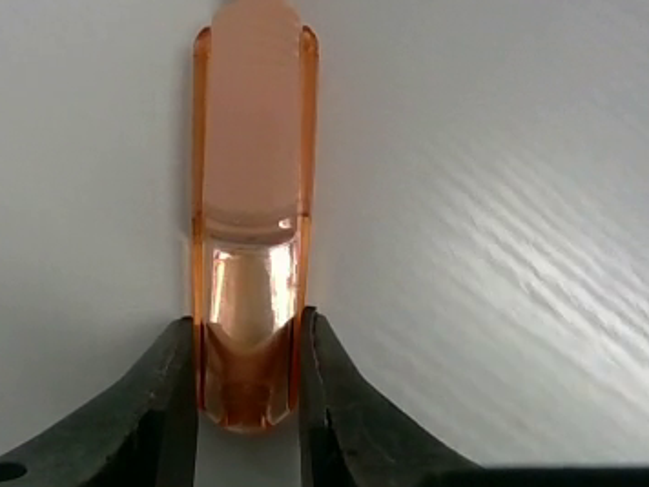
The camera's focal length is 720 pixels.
Q1. what is distance of the spot at pixel (301, 203) to the camera
I need it in inches. Leave out the unit.
A1. 5.8

Q2. Between the spot at pixel (225, 8) and the spot at pixel (547, 389), what's the distance in inches? Leave out the unit.
A2. 4.1

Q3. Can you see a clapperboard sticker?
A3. No

Q4. Looking at this photo, what's the depth of the translucent orange marker in inches? Leave out the unit.
A4. 5.7

